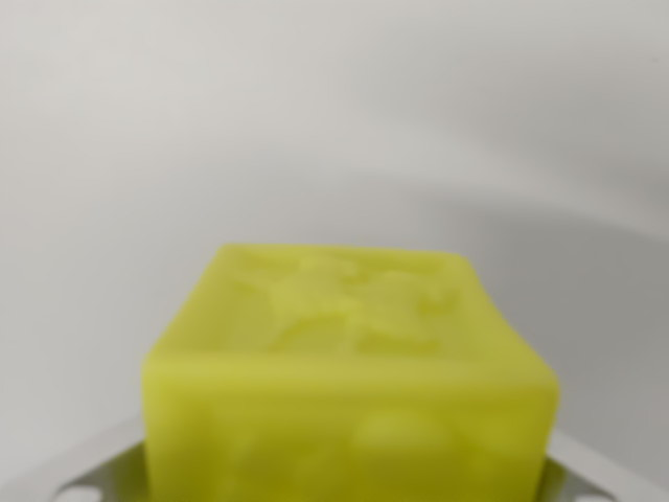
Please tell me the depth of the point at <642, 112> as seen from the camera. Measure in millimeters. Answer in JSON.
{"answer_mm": 219}
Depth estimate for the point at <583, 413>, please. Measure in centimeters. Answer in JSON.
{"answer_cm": 25.9}
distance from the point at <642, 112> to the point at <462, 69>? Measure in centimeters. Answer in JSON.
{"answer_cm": 7.7}
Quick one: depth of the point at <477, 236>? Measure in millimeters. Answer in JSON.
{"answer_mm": 235}
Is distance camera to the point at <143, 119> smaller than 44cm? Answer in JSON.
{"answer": true}
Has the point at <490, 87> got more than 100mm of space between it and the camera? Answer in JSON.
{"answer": true}
